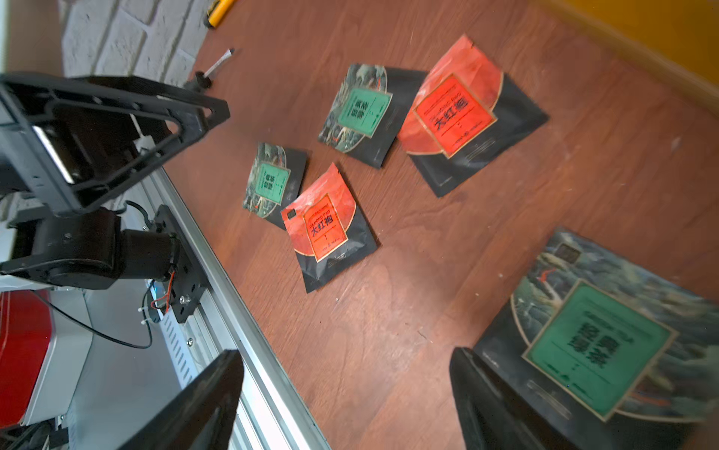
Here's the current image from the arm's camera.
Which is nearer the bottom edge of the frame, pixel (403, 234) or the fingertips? the fingertips
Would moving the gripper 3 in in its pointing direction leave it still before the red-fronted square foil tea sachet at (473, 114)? yes
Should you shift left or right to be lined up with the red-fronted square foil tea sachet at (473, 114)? right
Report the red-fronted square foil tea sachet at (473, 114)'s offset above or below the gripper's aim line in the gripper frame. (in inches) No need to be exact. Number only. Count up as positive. +3
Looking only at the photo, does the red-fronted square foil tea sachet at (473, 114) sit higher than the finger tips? yes
